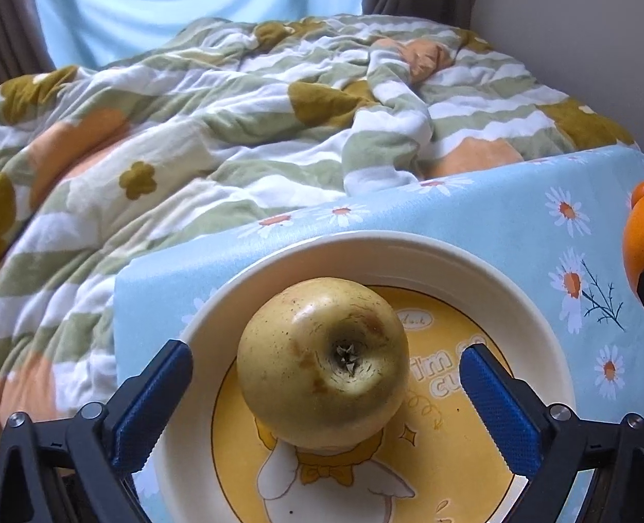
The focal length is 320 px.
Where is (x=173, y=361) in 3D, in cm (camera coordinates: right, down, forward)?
(-4.9, 3.3, 9.4)

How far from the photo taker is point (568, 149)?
446mm

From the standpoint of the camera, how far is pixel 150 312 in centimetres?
17.5

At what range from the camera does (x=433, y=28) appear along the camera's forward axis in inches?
32.19

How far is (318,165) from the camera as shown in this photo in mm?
481

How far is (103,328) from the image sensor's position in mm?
332

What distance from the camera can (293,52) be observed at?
71.1 cm

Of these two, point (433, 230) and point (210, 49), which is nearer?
point (433, 230)

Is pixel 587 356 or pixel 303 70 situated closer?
pixel 587 356

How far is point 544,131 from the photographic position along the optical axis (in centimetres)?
46.7

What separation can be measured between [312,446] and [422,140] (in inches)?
17.51

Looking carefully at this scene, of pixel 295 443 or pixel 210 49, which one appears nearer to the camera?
pixel 295 443

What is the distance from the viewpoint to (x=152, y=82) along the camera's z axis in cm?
53.1

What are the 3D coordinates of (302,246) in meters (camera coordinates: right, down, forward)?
(-0.009, -0.007, 0.154)

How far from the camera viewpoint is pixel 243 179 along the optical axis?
45.3 centimetres

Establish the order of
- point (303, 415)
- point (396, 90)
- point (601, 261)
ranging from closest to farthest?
point (303, 415) < point (601, 261) < point (396, 90)

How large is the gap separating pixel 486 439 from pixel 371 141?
0.37 m

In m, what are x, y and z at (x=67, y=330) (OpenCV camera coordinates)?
(-0.372, 0.103, 0.345)

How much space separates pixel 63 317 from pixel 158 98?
0.48 metres

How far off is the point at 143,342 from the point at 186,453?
0.08 m

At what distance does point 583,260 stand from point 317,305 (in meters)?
0.22

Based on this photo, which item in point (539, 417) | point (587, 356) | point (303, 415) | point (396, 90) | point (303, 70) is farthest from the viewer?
point (303, 70)

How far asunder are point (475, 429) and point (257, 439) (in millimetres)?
110
